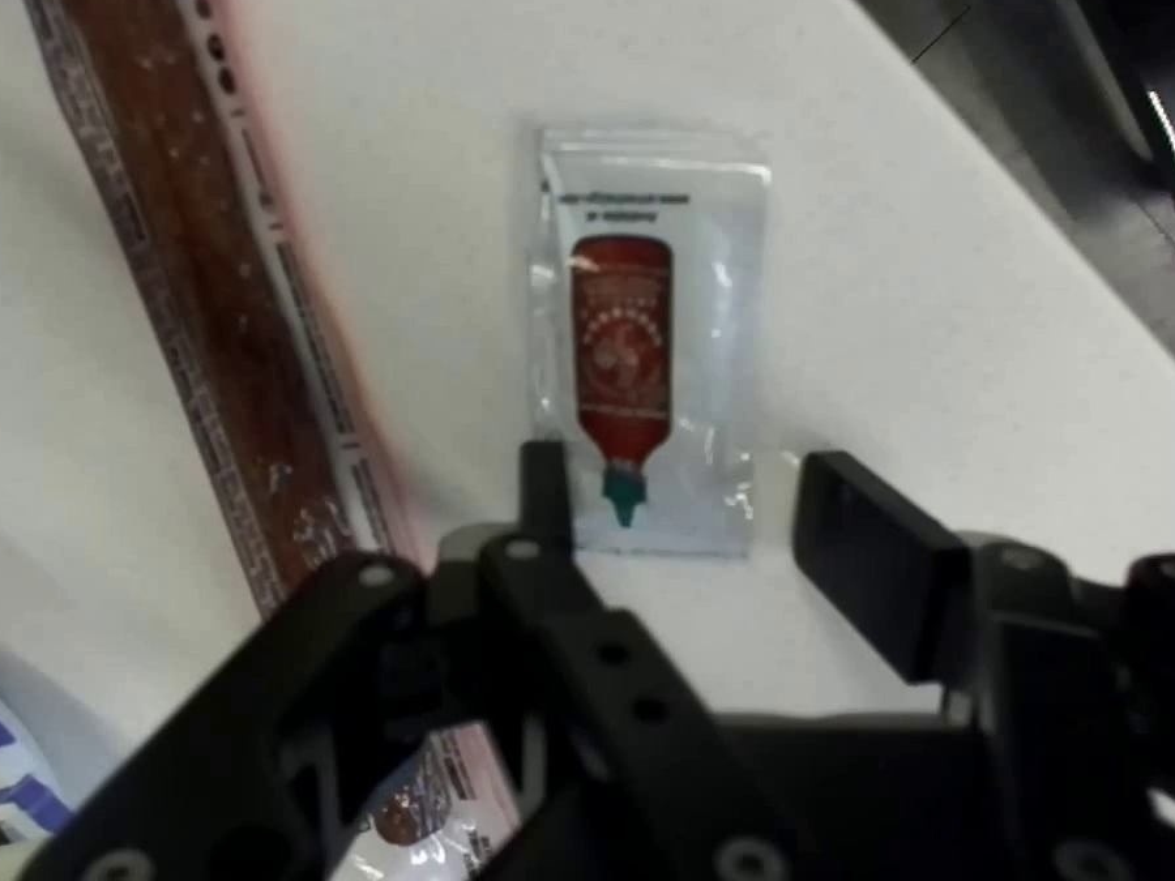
Is the sauce packet's width under 2 cm? Answer: no
how long is the sauce packet actually, not in the image
Answer in cm. Tell me briefly. Answer: Judging from the image, the sauce packet is about 7.3 cm long.
Along the viewing direction, how far away is the sauce packet in cm? Tell me briefly. Answer: Relative to the camera, the sauce packet sits at a depth of 14.7 cm.
